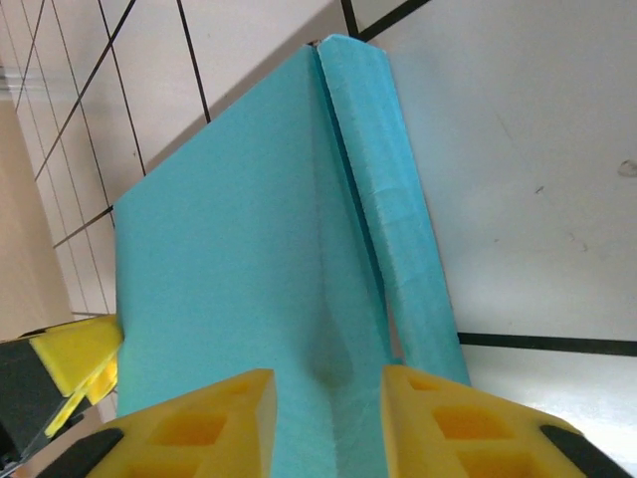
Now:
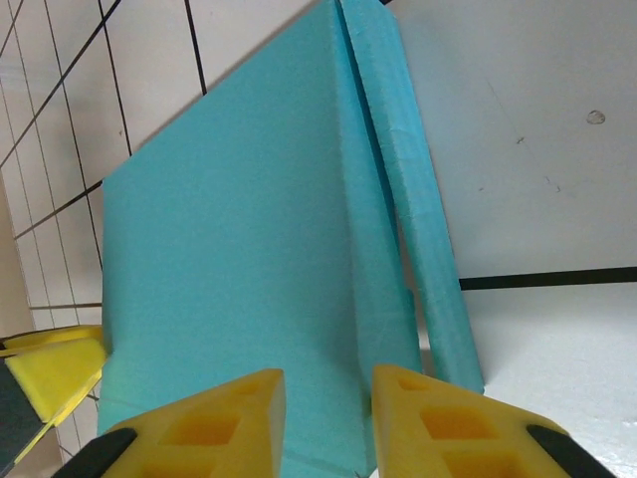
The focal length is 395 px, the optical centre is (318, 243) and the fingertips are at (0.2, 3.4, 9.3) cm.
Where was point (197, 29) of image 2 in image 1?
[196, 52]
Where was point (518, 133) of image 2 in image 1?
[536, 182]
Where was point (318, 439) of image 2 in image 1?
out of view
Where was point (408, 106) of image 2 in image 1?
[398, 155]
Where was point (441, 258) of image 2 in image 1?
[435, 320]
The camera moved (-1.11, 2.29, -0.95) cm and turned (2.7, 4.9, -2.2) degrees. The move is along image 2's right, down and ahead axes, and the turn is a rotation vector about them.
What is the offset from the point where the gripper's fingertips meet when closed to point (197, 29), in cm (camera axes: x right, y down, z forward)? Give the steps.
Match in image 1: (196, 52)
Lens distortion: small
Without the rotation = (196, 52) rotated by (-2.7, -4.9, 2.2) degrees = (168, 64)
Parallax in y = 64 - 29 = 35 px
Pixels from centre = 64 - 243 = -179 px
Depth = (focal length * move down - pixels from centre * move ahead) / parallax = (395 * 2.29 - (-179) * (-0.95)) / 35 = (904.55 - 170.05) / 35 = 734.5 / 35 = 21.0 cm
Right of the camera = (x - centre x) * depth / focal length = (197 - 318) * 21.0 / 395 = -6.4 cm
Down from the camera = (y - centre y) * depth / focal length = (29 - 243) * 21.0 / 395 = -11.4 cm
From the fingertips = (right, down, depth) - fingertips = (-6.4, -11.4, 21.0) - (0.2, 3.4, 9.3) = (-6.6, -14.8, 11.7) cm
Between the fingers? no
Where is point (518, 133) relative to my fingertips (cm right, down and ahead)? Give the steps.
Match in image 1: (536, 182)
Lens distortion: small
Without the rotation = (536, 182) rotated by (-2.7, -4.9, 2.2) degrees = (494, 210)
Parallax in y = 210 - 133 = 77 px
Pixels from centre = 210 - 243 = -33 px
Depth = (focal length * move down - pixels from centre * move ahead) / parallax = (395 * 2.29 - (-33) * (-0.95)) / 77 = (904.55 - 31.35) / 77 = 873.2 / 77 = 11.3 cm
Right of the camera = (x - centre x) * depth / focal length = (518 - 318) * 11.3 / 395 = 5.7 cm
Down from the camera = (y - centre y) * depth / focal length = (133 - 243) * 11.3 / 395 = -3.1 cm
From the fingertips = (right, down, depth) - fingertips = (5.7, -3.1, 11.3) - (0.2, 3.4, 9.3) = (5.5, -6.5, 2.0) cm
Between the fingers? no
